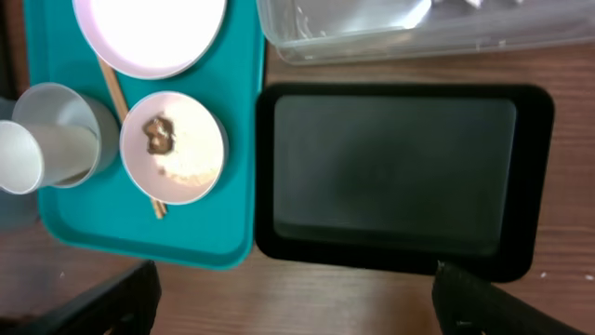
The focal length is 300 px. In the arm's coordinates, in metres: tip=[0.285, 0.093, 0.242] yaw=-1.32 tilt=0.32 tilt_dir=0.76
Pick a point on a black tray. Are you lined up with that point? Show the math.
Black tray: pixel (493, 119)
Where the gripper would land: (331, 164)
Gap right in the picture ≈ 0.161 m
Gap up in the picture ≈ 0.051 m
Picture right, in the arm's axes = (cos(yaw), sin(yaw)) = (cos(-1.32), sin(-1.32)) = (0.248, -0.969)
Picture up, in the arm's axes = (-sin(yaw), cos(yaw)) = (0.969, 0.248)
Move = gap right × picture right + gap up × picture up = 0.161 × (0.248, -0.969) + 0.051 × (0.969, 0.248) = (0.089, -0.143) m
Target = tip + move = (0.285, 0.093) + (0.089, -0.143) = (0.374, -0.050) m
Distance to move = √(0.089² + (-0.143)²) = 0.168 m
Lined up (within 0.02 m)? 0.168 ≥ 0.02, so no
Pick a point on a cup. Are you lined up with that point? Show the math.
Cup: pixel (48, 152)
Where the gripper would land: (331, 164)
Gap right in the picture ≈ -0.285 m
Gap up in the picture ≈ 0.016 m
Picture right, in the arm's axes = (cos(yaw), sin(yaw)) = (cos(-1.32), sin(-1.32)) = (0.248, -0.969)
Picture up, in the arm's axes = (-sin(yaw), cos(yaw)) = (0.969, 0.248)
Move = gap right × picture right + gap up × picture up = -0.285 × (0.248, -0.969) + 0.016 × (0.969, 0.248) = (-0.055, 0.280) m
Target = tip + move = (0.285, 0.093) + (-0.055, 0.280) = (0.230, 0.373) m
Distance to move = √((-0.055)² + 0.280²) = 0.285 m
Lined up (within 0.02 m)? 0.285 ≥ 0.02, so no
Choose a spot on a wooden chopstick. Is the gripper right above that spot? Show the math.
Wooden chopstick: pixel (112, 87)
Where the gripper would land: (331, 164)
Gap right in the picture ≈ -0.268 m
Gap up in the picture ≈ 0.087 m
Picture right, in the arm's axes = (cos(yaw), sin(yaw)) = (cos(-1.32), sin(-1.32)) = (0.248, -0.969)
Picture up, in the arm's axes = (-sin(yaw), cos(yaw)) = (0.969, 0.248)
Move = gap right × picture right + gap up × picture up = -0.268 × (0.248, -0.969) + 0.087 × (0.969, 0.248) = (0.018, 0.281) m
Target = tip + move = (0.285, 0.093) + (0.018, 0.281) = (0.303, 0.374) m
Distance to move = √(0.018² + 0.281²) = 0.282 m
Lined up (within 0.02 m)? 0.282 ≥ 0.02, so no
